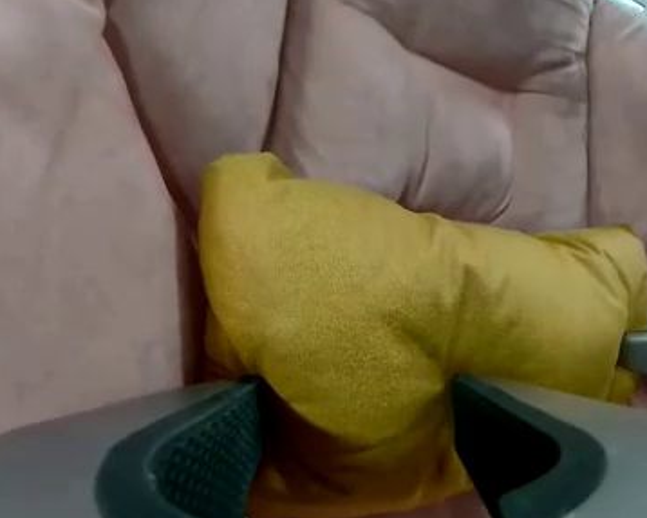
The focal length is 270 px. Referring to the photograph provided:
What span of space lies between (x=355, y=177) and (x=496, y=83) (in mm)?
185

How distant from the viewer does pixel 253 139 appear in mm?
152

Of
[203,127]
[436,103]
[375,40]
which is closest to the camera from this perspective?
[203,127]

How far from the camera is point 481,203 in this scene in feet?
0.74

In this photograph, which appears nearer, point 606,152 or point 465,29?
point 465,29

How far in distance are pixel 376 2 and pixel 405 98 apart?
0.264 ft

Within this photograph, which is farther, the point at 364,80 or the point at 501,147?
the point at 501,147

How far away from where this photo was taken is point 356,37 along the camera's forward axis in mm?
162

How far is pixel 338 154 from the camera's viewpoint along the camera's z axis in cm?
17.5

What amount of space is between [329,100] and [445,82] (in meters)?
0.12

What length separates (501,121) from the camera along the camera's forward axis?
207 mm

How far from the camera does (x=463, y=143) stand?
7.92 inches

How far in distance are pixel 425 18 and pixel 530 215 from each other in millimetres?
205

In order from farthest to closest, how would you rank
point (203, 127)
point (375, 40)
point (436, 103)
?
point (436, 103), point (375, 40), point (203, 127)

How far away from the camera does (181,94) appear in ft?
0.35

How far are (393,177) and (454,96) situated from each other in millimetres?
101

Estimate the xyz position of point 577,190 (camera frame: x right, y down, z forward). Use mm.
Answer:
(262, -70, 208)

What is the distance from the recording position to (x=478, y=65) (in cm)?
19.2

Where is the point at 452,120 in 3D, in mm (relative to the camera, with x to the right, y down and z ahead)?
(107, -118, 198)

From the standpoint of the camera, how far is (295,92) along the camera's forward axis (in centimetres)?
16.6

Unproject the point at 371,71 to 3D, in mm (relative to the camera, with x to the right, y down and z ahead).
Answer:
(31, -135, 170)

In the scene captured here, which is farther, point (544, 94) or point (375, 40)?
point (544, 94)

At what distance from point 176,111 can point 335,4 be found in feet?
0.47
